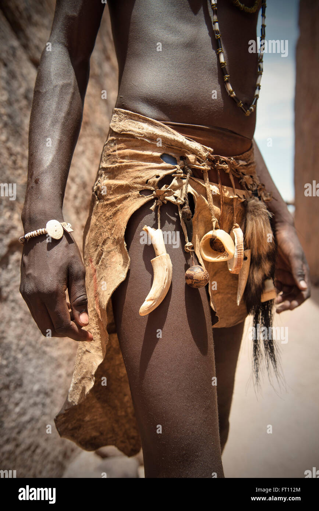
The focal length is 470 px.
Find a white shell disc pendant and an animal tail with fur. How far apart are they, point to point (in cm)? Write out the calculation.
White shell disc pendant: at (216, 246), depth ≈ 72.5 cm
Animal tail with fur: at (257, 279), depth ≈ 80.9 cm
Gap across the image ≈ 9.8 cm
Depth gap = 80.9 - 72.5 = 8.4 cm
Distance = √(gap across the image² + depth gap²) = √(9.8² + 8.4²) = 12.9 cm
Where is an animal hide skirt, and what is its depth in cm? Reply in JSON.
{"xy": [111, 259], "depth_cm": 69.3}
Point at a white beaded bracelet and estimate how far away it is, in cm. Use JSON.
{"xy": [49, 230], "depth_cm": 62.7}
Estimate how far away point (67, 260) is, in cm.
63.2
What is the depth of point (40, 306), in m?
0.622
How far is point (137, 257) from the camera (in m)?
0.671
